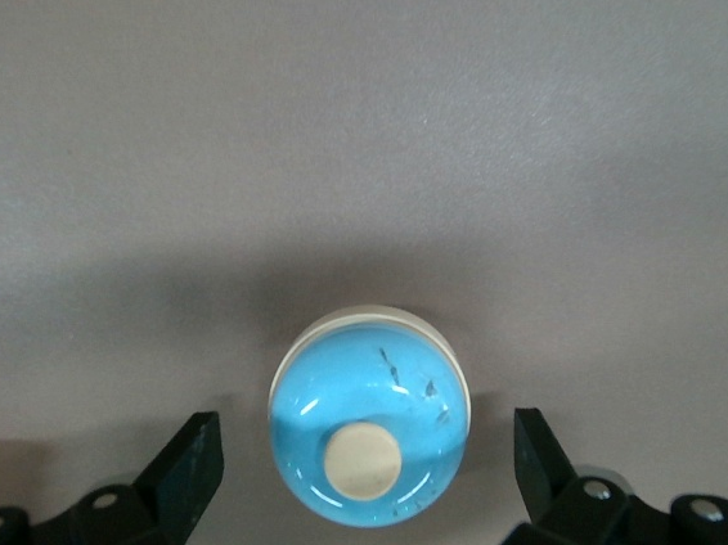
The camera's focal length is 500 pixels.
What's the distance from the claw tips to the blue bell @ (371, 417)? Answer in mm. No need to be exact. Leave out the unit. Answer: 36
